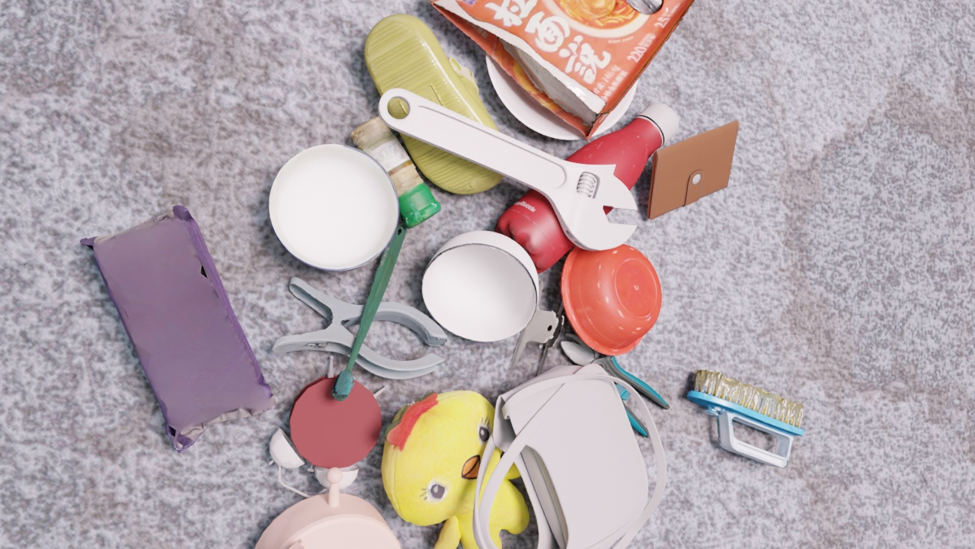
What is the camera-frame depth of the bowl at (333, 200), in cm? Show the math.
Edge pixels: (268, 207), (398, 207)
Real size parallel to the image plane ≈ 12.4 cm
Size in pixels = 398 - 268 = 130 px
Focal length ≈ 700 px
Distance from the camera = focal length · real size / size in pixels = 700 · 12.4 / 130 = 66.8 cm
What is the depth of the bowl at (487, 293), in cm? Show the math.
Edge pixels: (421, 286), (539, 286)
Real size parallel to the image plane ≈ 11.6 cm
Size in pixels = 539 - 421 = 118 px
Distance from the camera = focal length · real size / size in pixels = 700 · 11.6 / 118 = 68.8 cm
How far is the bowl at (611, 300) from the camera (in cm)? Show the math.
Edge pixels: (616, 247), (616, 355)
Real size parallel to the image plane ≈ 11.4 cm
Size in pixels = 355 - 247 = 108 px
Distance from the camera = focal length · real size / size in pixels = 700 · 11.4 / 108 = 73.9 cm
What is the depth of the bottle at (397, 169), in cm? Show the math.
Edge pixels: (365, 122), (425, 220)
Real size parallel to the image plane ≈ 11.5 cm
Size in pixels = √((425 - 365)² + (220 - 122)²) = 115 px
Distance from the camera = focal length · real size / size in pixels = 700 · 11.5 / 115 = 70.0 cm
